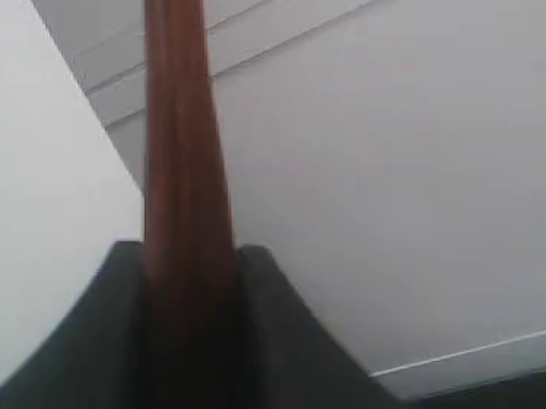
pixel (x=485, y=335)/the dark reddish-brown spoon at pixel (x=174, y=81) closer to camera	the dark reddish-brown spoon at pixel (x=174, y=81)
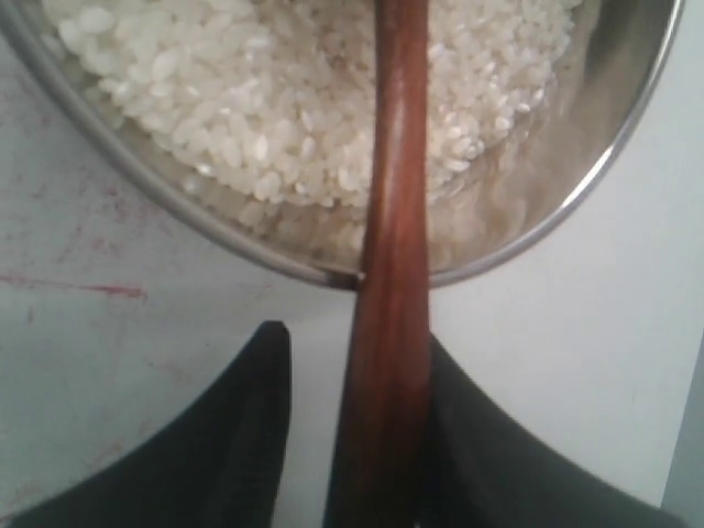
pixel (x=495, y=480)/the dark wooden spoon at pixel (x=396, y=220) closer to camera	pixel (x=495, y=480)
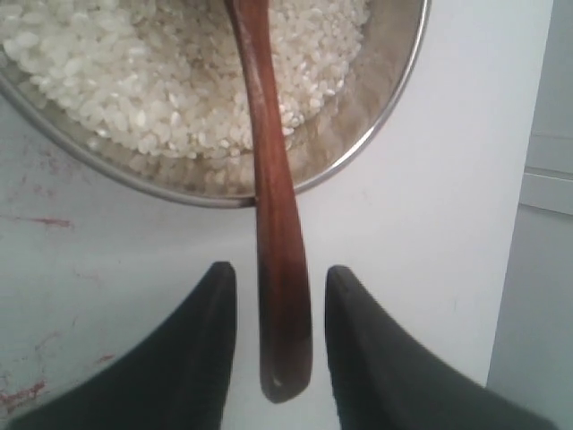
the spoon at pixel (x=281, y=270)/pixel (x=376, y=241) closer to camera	the spoon at pixel (x=281, y=270)
